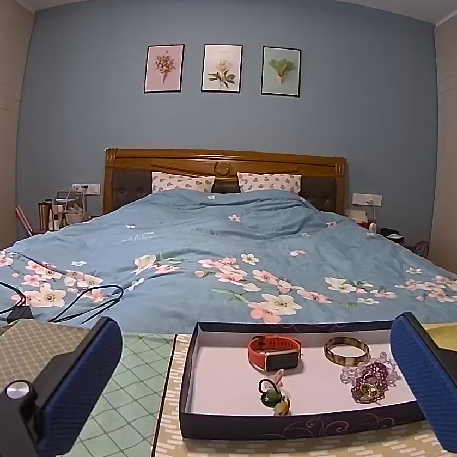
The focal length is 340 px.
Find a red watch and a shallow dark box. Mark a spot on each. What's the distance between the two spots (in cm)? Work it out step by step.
Red watch: at (271, 360), depth: about 36.5 cm
Shallow dark box: at (225, 379), depth: about 34.6 cm
Difference across the image: about 5.5 cm
Depth difference = 36.5 - 34.6 = 1.9 cm
Straight-line distance = sqrt(difference across the image^2 + depth difference^2) = sqrt(5.5^2 + 1.9^2) = 5.8 cm
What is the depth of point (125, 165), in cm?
233.7
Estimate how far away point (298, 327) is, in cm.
43.7
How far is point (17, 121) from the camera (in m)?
2.27
